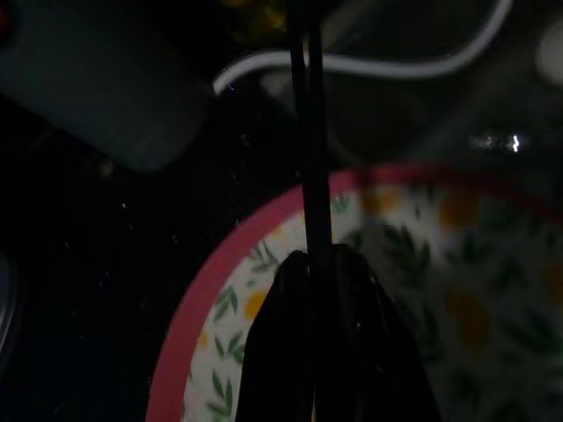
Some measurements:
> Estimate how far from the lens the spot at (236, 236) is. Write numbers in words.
two hundred five millimetres
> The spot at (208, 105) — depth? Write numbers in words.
three hundred one millimetres
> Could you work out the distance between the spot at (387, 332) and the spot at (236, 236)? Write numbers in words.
one hundred forty-two millimetres
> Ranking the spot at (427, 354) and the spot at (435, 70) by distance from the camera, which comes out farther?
the spot at (435, 70)
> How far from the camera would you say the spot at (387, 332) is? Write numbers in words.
seventy-two millimetres
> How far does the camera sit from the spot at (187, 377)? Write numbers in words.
one hundred eighty-two millimetres
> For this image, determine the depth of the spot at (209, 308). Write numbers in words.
one hundred ninety-five millimetres
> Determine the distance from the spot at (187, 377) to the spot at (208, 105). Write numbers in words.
two hundred fourteen millimetres
